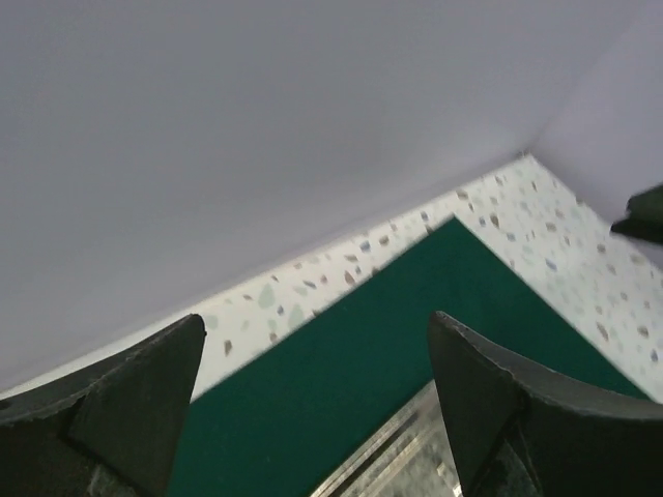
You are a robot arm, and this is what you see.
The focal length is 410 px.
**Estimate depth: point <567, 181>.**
78.3 centimetres

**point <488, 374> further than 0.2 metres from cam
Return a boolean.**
False

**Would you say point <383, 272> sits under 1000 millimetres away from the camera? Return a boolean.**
True

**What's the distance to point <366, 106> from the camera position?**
37.9 centimetres

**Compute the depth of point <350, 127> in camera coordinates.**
39.2 centimetres

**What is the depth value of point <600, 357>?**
54.6 centimetres

